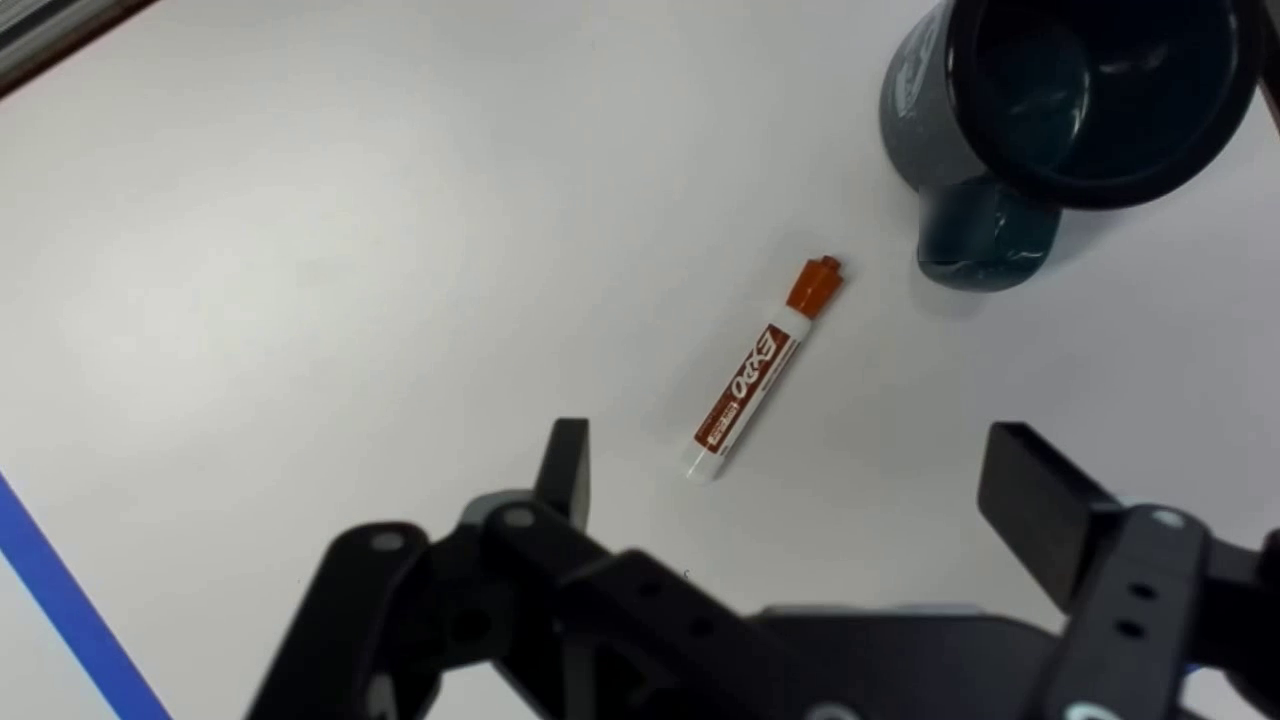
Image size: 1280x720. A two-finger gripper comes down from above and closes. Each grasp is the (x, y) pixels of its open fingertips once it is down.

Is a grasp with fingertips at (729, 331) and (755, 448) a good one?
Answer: No

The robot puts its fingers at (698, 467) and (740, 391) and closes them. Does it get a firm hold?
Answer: No

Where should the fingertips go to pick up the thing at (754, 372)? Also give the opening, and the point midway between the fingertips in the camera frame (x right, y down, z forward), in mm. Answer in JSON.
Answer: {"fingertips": [[708, 359], [781, 415]], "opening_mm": 45, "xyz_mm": [49, 12, 352]}

